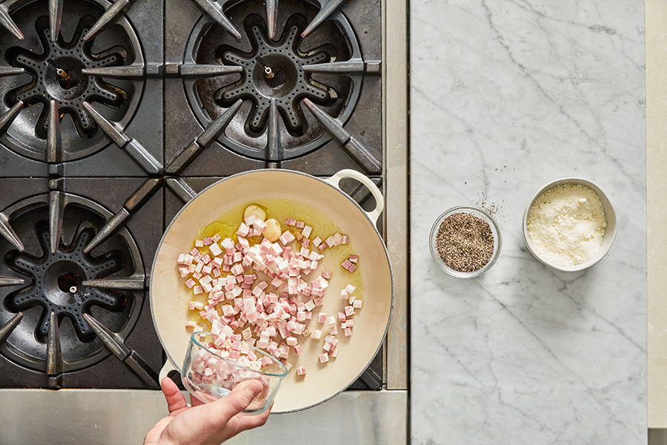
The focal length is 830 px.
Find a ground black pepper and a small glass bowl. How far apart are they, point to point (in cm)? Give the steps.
Ground black pepper: pixel (465, 242), depth ~ 104.1 cm
Small glass bowl: pixel (227, 374), depth ~ 92.0 cm
Difference in the image plane ~ 31.5 cm
Depth difference = 104.1 - 92.0 = 12.1 cm
Distance = sqrt(difference in the image plane**2 + depth difference**2) = sqrt(31.5**2 + 12.1**2) = 33.7 cm
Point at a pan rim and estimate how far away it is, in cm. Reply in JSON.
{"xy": [279, 170], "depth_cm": 103.3}
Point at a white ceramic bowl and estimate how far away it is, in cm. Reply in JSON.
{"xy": [607, 233], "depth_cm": 103.2}
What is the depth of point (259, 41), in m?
1.074
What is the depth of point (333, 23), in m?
1.074
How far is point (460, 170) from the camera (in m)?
1.067
